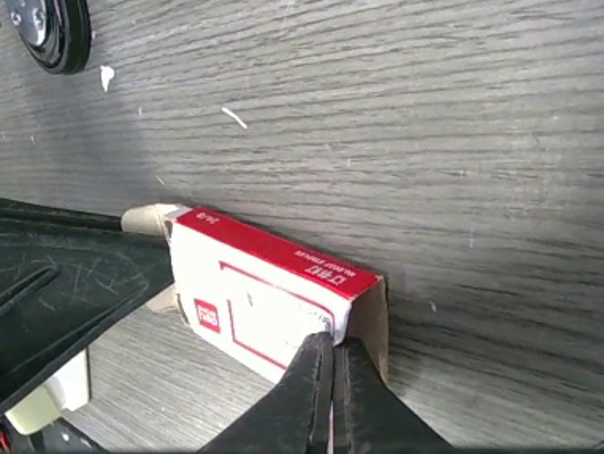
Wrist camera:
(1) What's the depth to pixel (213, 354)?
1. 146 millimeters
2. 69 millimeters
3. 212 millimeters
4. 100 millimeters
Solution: 3. 212 millimeters
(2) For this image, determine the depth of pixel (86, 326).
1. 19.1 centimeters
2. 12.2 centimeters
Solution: 1. 19.1 centimeters
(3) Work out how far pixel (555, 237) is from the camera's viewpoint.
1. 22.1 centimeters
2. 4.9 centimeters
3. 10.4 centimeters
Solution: 3. 10.4 centimeters
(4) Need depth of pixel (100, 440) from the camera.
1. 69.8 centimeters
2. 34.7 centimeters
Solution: 2. 34.7 centimeters
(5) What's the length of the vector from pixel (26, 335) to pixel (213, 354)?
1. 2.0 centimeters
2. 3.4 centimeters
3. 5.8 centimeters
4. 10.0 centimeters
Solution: 3. 5.8 centimeters
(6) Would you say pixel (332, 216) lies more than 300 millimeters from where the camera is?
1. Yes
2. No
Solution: 2. No
